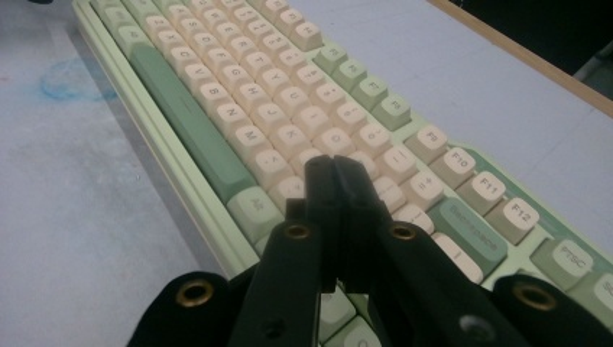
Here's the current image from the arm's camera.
<question>Camera distance of point (253,100)?</question>
<answer>17.5 cm.</answer>
<question>Farther one, point (466,198) or point (584,49)?</question>
<answer>Point (584,49).</answer>
<question>Depth check: is point (570,159) in front of point (463,158) from the camera's point of view? (Y/N)</question>
<answer>N.</answer>
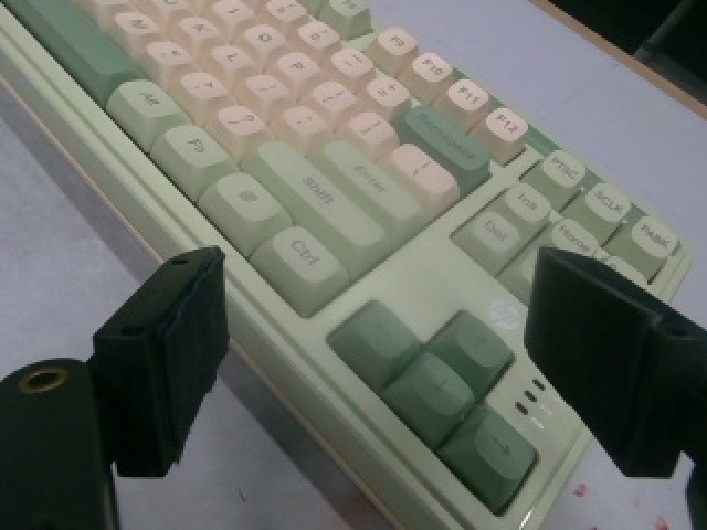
<question>Camera distance of point (319,297)?</question>
<answer>12.6 cm.</answer>
<question>Farther one, point (692,36) or point (677,363)?</question>
<answer>Point (692,36).</answer>
<question>Depth check: is point (621,29) in front of point (343,425) from the camera's point of view? (Y/N)</question>
<answer>N.</answer>
